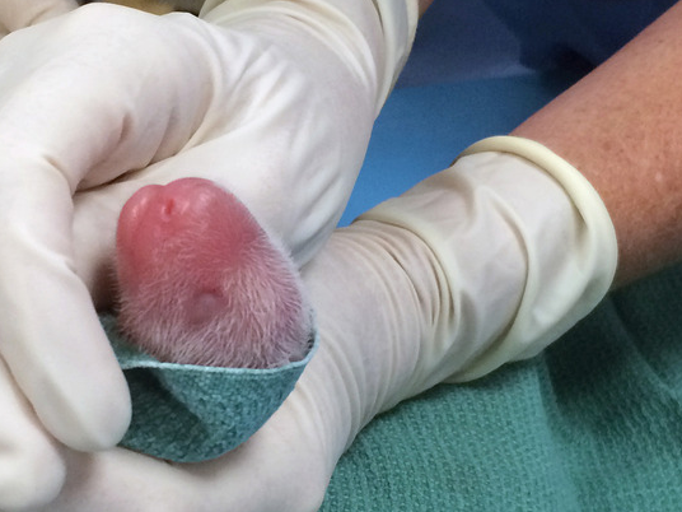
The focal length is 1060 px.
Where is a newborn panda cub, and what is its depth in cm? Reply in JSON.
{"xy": [206, 280], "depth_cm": 17.4}
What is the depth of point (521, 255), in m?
0.26
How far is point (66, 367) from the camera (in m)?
0.17
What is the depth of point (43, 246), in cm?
17.4
